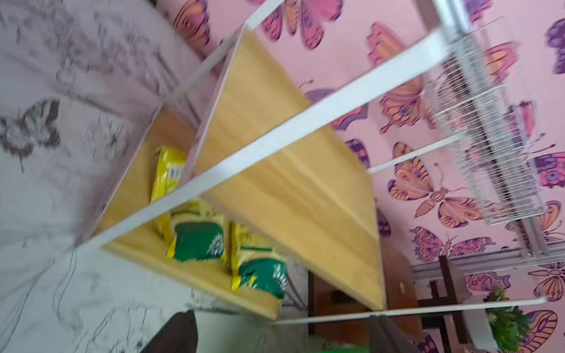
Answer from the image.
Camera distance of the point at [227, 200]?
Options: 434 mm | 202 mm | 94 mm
202 mm
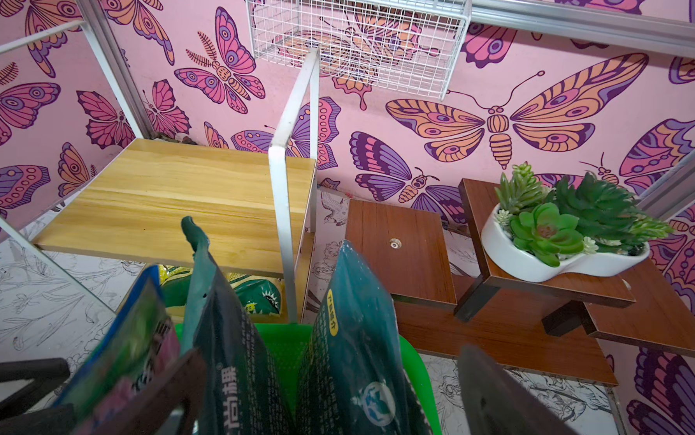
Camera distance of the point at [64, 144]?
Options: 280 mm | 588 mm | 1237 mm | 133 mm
588 mm
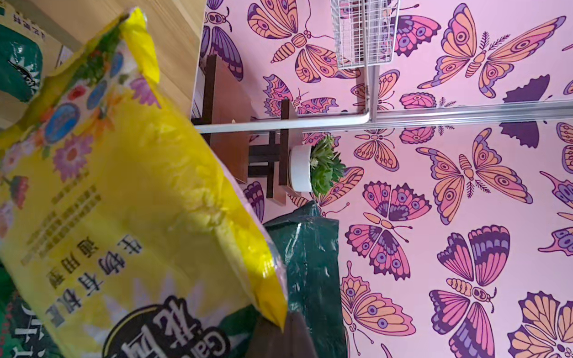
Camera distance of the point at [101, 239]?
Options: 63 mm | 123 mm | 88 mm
88 mm
